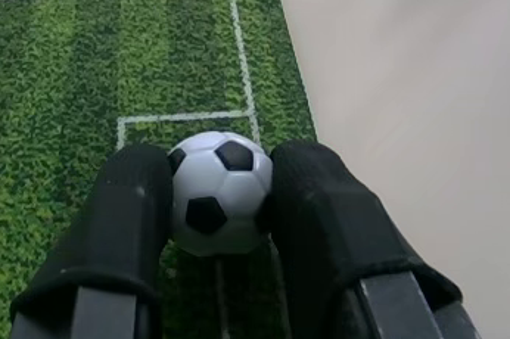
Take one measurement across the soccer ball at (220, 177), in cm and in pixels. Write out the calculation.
Actual size ≈ 2.1 cm
Edge pixels: (218, 131), (225, 254)
Size in pixels = √((225 − 218)² + (254 − 131)²) = 123 px
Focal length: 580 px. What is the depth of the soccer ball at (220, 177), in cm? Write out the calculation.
Distance from the camera = focal length × actual size / size in pixels = 580 × 2.1 / 123 = 9.9 cm
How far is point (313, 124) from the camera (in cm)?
13.2
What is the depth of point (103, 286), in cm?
6.3
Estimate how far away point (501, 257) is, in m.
0.110
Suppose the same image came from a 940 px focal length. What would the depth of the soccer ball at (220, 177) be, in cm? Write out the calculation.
Distance from the camera = focal length × actual size / size in pixels = 940 × 2.1 / 123 = 16.0 cm
